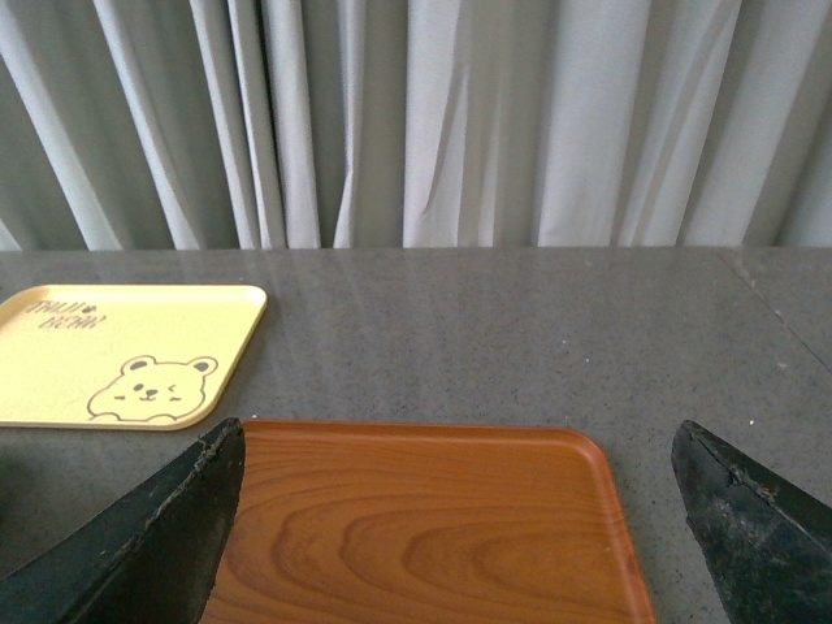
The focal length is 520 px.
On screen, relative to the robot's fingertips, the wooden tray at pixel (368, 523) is lower.
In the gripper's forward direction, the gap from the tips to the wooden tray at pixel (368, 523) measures 0.158 metres.
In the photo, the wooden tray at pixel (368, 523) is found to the left of the gripper.
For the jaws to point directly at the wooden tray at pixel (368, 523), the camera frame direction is down.
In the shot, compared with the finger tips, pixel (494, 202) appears higher.
